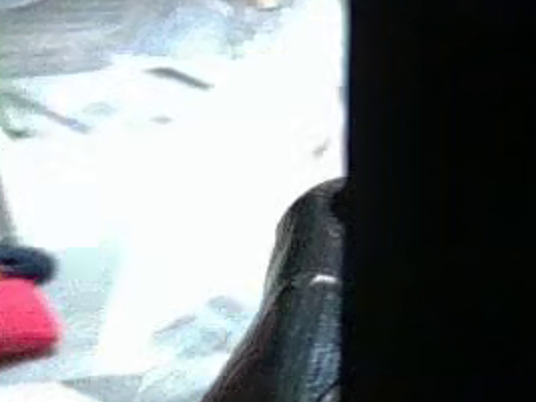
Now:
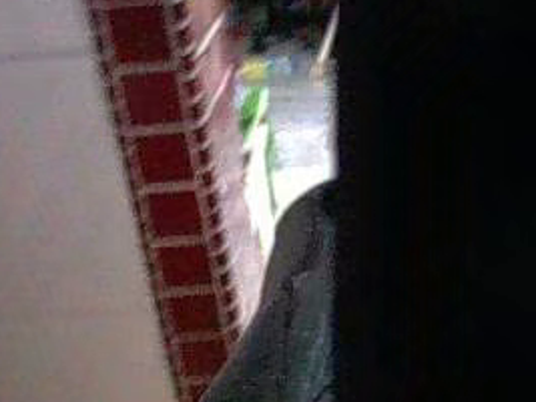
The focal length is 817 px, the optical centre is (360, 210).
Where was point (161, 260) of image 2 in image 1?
out of view
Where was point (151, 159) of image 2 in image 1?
out of view
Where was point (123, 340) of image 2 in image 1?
out of view
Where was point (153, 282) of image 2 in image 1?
out of view
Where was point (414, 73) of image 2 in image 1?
on the gripper
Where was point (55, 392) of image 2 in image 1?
out of view
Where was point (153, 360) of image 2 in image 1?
out of view
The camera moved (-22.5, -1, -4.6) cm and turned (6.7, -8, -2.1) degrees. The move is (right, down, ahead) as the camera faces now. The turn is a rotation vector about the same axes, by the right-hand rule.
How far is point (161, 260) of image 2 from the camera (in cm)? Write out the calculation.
Same point in image 1: out of view, so can't triangulate
Depth by eye ≈ 68.7 cm
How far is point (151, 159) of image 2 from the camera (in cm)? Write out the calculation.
Same point in image 1: out of view, so can't triangulate
Depth by eye ≈ 64.3 cm
